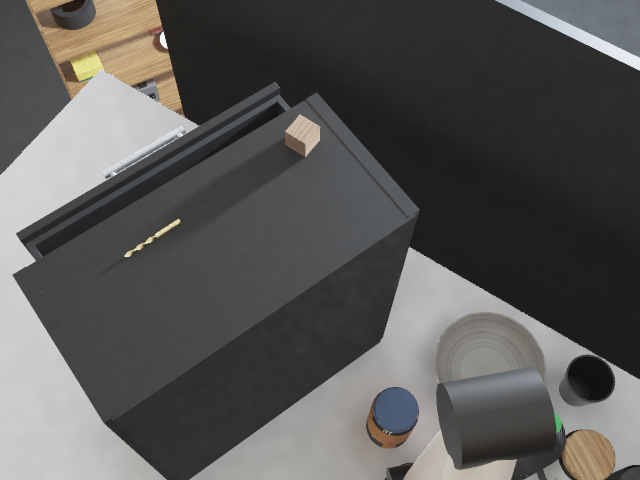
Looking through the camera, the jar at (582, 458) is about 1.15 metres away.
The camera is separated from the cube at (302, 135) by 0.94 metres.
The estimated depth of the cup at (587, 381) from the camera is 1.35 metres.
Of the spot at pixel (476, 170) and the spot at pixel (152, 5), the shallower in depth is the spot at pixel (476, 170).
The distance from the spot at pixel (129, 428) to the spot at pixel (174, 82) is 1.65 metres.
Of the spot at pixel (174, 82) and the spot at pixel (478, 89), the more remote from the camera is the spot at pixel (174, 82).
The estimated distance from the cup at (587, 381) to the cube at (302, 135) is 0.73 metres.
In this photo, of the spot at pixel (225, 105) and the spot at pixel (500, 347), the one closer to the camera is the spot at pixel (500, 347).
